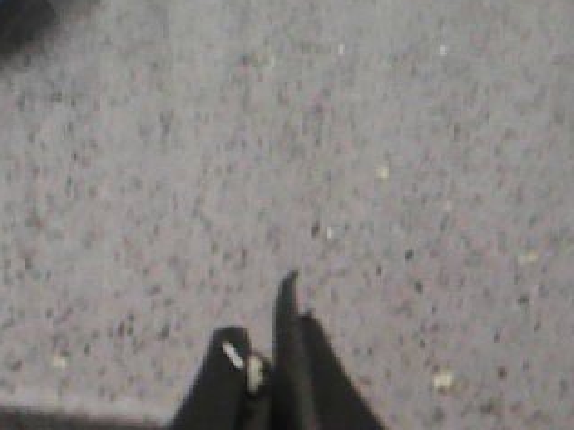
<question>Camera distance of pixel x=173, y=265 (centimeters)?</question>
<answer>approx. 21.1 centimeters</answer>
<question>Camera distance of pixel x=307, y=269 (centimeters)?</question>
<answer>approx. 21.3 centimeters</answer>
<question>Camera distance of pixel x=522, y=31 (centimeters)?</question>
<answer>approx. 31.8 centimeters</answer>
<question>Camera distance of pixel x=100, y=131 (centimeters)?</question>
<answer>approx. 25.4 centimeters</answer>
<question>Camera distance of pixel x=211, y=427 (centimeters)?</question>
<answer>approx. 8.8 centimeters</answer>
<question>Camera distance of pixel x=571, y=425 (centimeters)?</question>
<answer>approx. 18.2 centimeters</answer>
